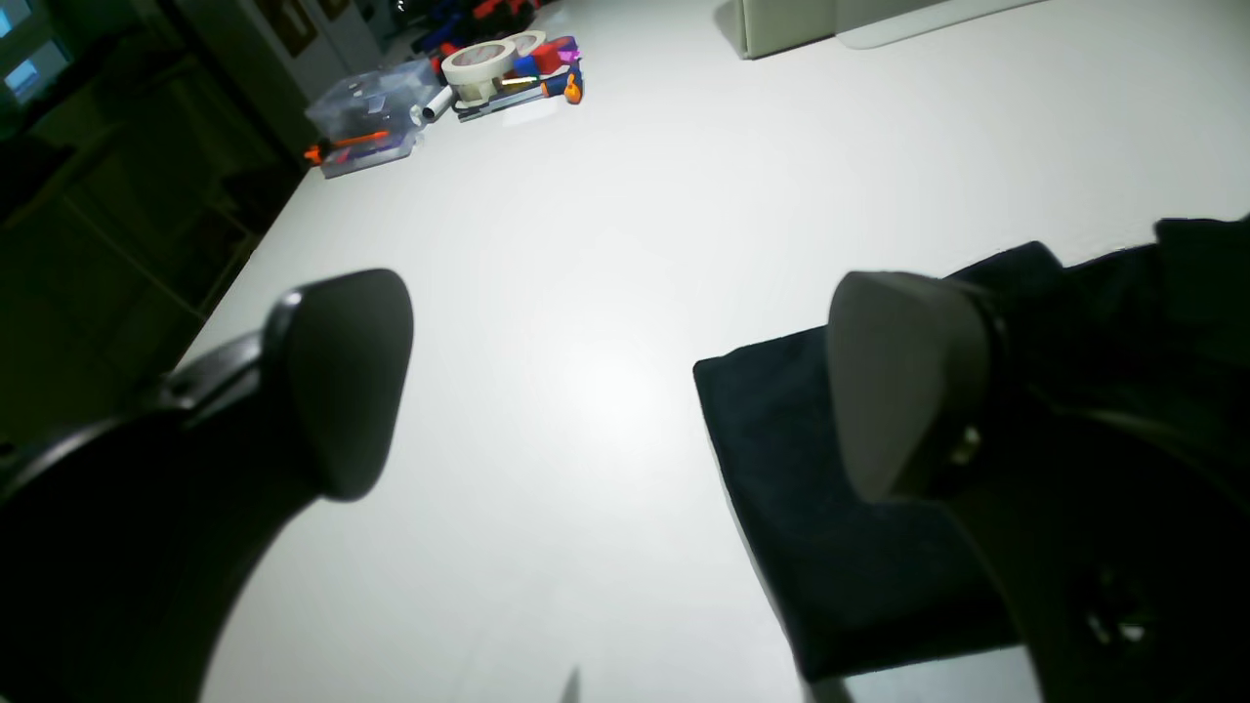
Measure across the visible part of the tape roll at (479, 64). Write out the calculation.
Physical span ≈ 10.6 cm
Edges: (452, 86), (516, 53)
Span in pixels = √((516 - 452)² + (86 - 53)²) = 72 px
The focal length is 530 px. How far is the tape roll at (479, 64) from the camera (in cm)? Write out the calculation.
Distance from the camera = focal length × physical span / span in pixels = 530 × 10.6 / 72 = 78.0 cm
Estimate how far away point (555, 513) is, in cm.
30.8
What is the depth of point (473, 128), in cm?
73.1
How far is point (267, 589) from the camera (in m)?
0.34
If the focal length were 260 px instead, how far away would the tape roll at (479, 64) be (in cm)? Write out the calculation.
Distance from the camera = focal length × physical span / span in pixels = 260 × 10.6 / 72 = 38.3 cm
